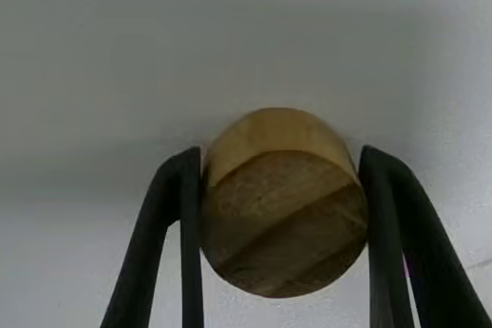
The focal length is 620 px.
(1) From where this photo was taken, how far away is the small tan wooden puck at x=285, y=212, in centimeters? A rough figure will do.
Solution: about 11 centimeters
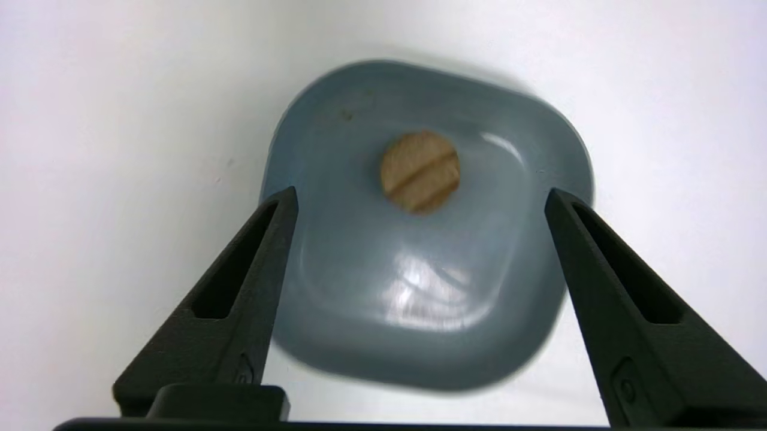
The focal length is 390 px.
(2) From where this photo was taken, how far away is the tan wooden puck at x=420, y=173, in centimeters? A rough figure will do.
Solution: about 16 centimeters
